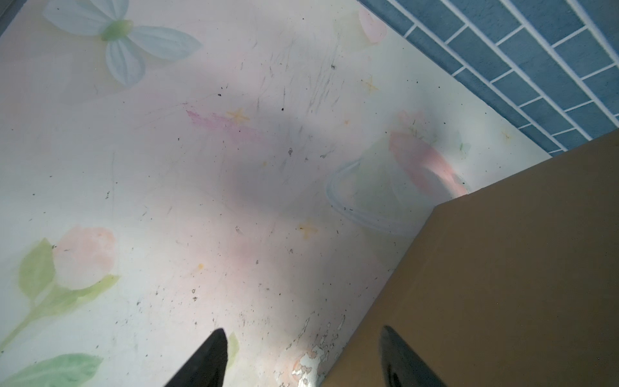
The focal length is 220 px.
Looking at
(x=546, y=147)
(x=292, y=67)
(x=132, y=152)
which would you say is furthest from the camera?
(x=546, y=147)

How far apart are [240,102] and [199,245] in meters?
0.149

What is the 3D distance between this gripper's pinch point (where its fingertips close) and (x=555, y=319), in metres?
0.141

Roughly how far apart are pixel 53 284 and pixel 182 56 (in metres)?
0.219

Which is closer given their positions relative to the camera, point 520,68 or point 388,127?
point 388,127

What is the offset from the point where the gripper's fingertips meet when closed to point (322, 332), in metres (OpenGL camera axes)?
(0.025, -0.072, -0.142)

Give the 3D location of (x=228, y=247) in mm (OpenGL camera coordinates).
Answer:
(-72, -33, -214)

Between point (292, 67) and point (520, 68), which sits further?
point (520, 68)

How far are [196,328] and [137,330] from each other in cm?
4.5

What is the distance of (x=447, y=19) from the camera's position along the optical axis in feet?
1.147

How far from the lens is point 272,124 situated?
9.83 inches

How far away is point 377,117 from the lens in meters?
0.311

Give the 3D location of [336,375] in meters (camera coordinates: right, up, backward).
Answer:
(0.036, -0.155, -0.220)

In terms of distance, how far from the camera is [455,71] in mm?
417

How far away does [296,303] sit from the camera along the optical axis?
0.231 meters

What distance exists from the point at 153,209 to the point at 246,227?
83mm

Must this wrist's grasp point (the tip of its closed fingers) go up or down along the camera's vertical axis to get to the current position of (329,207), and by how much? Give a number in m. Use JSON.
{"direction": "up", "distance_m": 0.055}

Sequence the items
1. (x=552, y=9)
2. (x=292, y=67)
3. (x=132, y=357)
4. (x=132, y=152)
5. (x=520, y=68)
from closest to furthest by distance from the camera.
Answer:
1. (x=132, y=357)
2. (x=132, y=152)
3. (x=292, y=67)
4. (x=552, y=9)
5. (x=520, y=68)

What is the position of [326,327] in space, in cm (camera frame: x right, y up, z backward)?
(2.9, -12.0, -23.9)

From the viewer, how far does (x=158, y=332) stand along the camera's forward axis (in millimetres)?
185

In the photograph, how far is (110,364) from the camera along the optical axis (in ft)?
0.561

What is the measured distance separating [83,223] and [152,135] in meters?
0.088

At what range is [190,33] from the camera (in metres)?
0.230

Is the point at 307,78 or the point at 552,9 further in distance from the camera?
the point at 552,9

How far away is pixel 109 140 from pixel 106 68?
2.49 inches

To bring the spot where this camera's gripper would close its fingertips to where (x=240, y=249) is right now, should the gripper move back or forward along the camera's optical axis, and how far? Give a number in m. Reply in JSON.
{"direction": "forward", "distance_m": 0.124}

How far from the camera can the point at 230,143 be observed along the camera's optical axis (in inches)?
9.02
